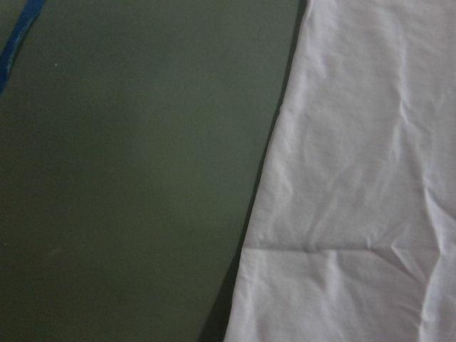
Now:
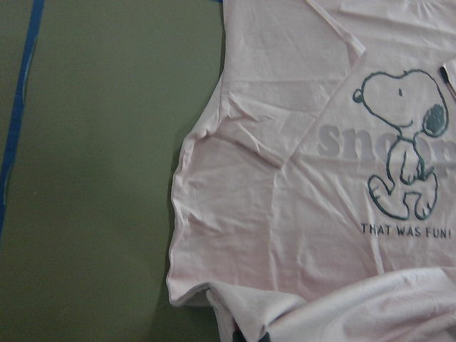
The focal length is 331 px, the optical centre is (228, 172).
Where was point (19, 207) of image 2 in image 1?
[25, 81]
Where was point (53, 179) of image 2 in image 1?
[86, 48]
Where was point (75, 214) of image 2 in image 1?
[105, 109]
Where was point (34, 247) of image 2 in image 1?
[31, 147]
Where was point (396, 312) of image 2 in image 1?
out of view
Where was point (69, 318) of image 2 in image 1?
[57, 277]
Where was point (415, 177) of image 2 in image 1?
out of view
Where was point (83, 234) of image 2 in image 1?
[111, 143]
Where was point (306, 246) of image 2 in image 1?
out of view
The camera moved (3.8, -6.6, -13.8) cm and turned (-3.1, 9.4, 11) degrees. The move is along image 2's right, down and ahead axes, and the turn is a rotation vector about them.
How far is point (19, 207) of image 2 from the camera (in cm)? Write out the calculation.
Match in image 1: (25, 81)
Lens distortion: small
Without the rotation = (25, 81) rotated by (3.1, -9.4, -11) degrees = (-81, 100)
Shift in y = 100 − 207 = -107 px
Pixels from centre = 100 − 172 = -72 px
Depth = (focal length × move down − pixels from centre × move ahead) ÷ shift = (331 × (-6.6) − (-72) × (-13.8)) ÷ (-107) = (-2184.6 − 993.6) ÷ (-107) = -3178.2 ÷ (-107) = 29.7 cm
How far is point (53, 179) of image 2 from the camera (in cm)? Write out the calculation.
Match in image 1: (86, 48)
Lens distortion: small
Without the rotation = (86, 48) rotated by (3.1, -9.4, -11) degrees = (-14, 53)
Shift in y = 53 − 179 = -126 px
Pixels from centre = 53 − 172 = -119 px
Depth = (focal length × move down − pixels from centre × move ahead) ÷ shift = (331 × (-6.6) − (-119) × (-13.8)) ÷ (-126) = (-2184.6 − 1642.2) ÷ (-126) = -3826.8 ÷ (-126) = 30.4 cm
